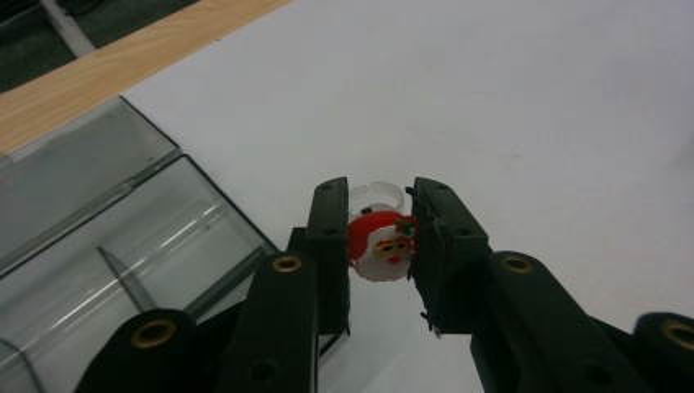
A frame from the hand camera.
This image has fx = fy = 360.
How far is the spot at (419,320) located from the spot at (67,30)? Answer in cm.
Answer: My estimate is 161.7 cm.
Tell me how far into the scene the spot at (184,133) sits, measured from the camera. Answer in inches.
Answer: About 9.9 in.
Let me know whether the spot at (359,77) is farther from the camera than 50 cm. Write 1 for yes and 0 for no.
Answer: 0
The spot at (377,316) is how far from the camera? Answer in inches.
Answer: 7.3 in, roughly.
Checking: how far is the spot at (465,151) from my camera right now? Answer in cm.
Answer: Its depth is about 23.9 cm.
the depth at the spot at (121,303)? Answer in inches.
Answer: 7.4 in.
